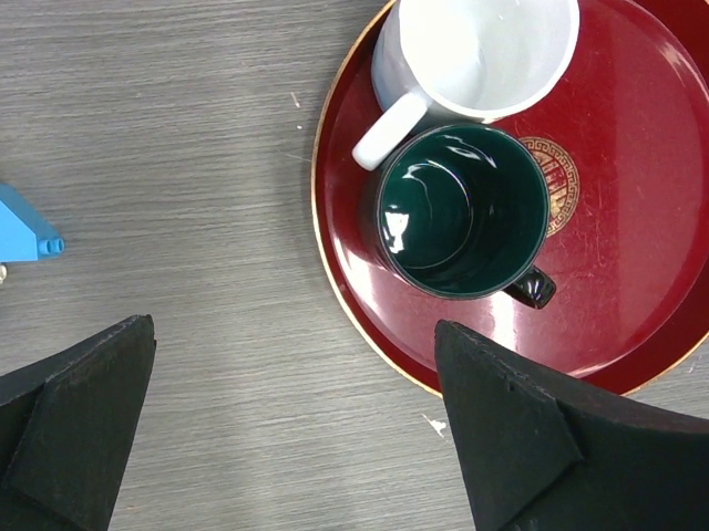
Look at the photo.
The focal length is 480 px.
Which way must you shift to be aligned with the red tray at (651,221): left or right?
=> right
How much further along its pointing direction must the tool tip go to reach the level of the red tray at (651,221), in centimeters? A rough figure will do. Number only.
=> 16
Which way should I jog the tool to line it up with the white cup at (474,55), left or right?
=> right
